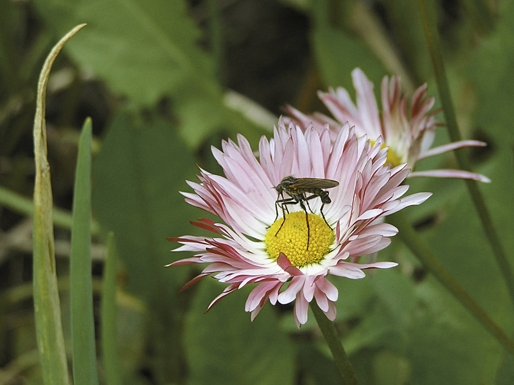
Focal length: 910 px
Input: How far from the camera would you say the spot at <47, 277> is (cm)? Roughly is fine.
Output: About 13 cm.
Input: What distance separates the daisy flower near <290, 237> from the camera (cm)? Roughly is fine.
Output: Roughly 13 cm from the viewpoint.
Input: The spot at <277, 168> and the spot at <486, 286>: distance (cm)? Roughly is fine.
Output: Best guess: 7 cm.
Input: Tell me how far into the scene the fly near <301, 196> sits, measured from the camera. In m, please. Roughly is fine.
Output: The fly near <301, 196> sits about 0.13 m away.
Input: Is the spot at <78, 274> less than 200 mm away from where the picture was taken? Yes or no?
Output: Yes.
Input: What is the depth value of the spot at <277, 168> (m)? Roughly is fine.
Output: It's about 0.13 m away.
